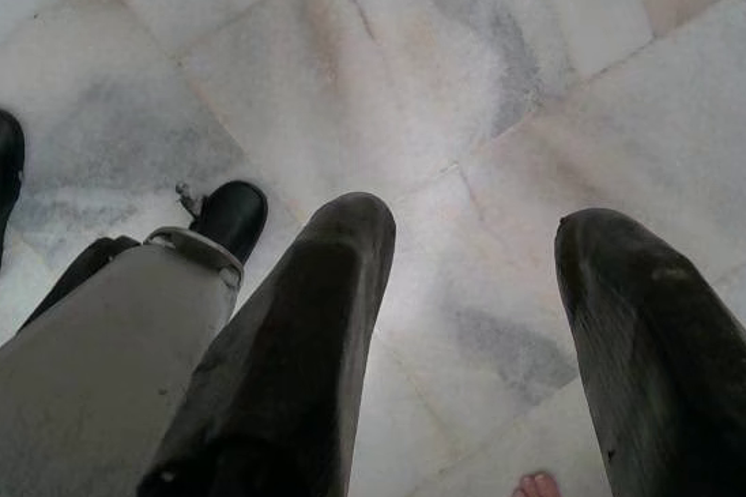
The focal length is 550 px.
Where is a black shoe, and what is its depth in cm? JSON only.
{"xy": [233, 213], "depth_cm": 62.7}
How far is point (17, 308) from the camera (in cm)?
62.4
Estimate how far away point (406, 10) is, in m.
0.65
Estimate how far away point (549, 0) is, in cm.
67.1
